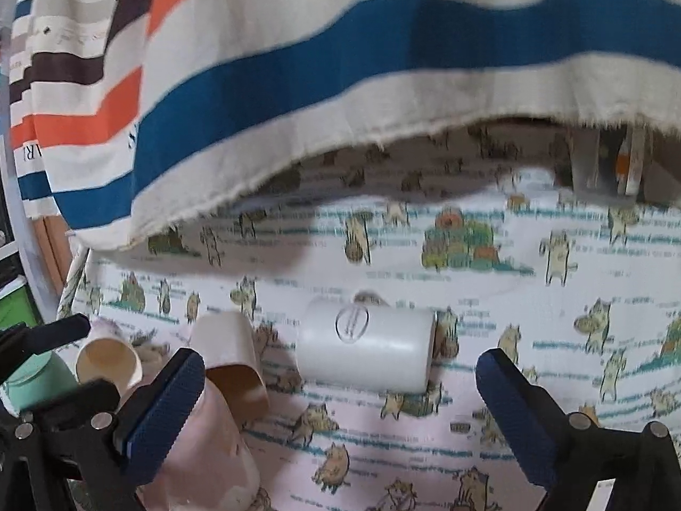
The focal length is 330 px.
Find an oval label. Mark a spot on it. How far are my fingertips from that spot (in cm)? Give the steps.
Where the fingertips would meet: pixel (344, 346), depth ≈ 12.9 cm
Oval label: pixel (351, 323), depth ≈ 26.6 cm
Forward = object depth - fingertip depth = 26.6 - 12.9 = 13.7 cm
Right of the fingertips ≈ 0.7 cm
Down from the fingertips ≈ 1.9 cm
Straight-line distance = √(forward² + right² + down²) = √(13.7² + 0.7² + 1.9²) = 13.8 cm
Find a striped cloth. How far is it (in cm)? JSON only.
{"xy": [197, 46], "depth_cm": 20.8}
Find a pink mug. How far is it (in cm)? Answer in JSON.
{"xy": [206, 481], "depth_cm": 14.6}
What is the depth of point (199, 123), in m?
0.23
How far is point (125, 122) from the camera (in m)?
0.36
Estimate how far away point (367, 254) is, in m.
0.33
